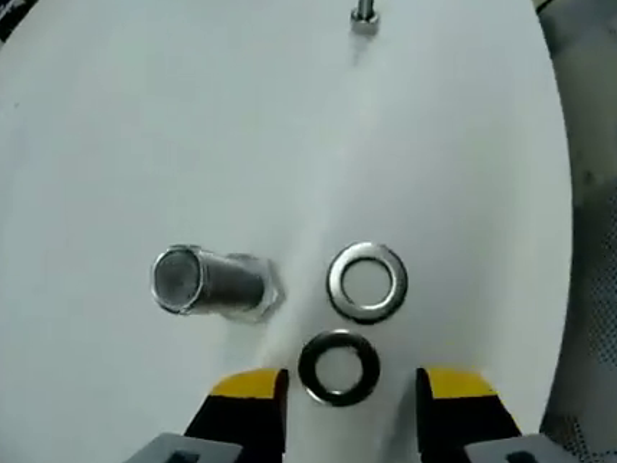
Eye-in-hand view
Determine whether the silver washer seen at column 377, row 312 is narrower than 20 mm.

No

Where along the depth axis is the black washer seen at column 335, row 338, counting from the camera? Use a full sentence.

The black washer seen at column 335, row 338 has a depth from the camera of 134 mm.

Now find how far the silver washer seen at column 377, row 312 is from the black washer seen at column 335, row 338. Use a full sentence.

The distance separating the black washer seen at column 335, row 338 and the silver washer seen at column 377, row 312 is roughly 23 mm.

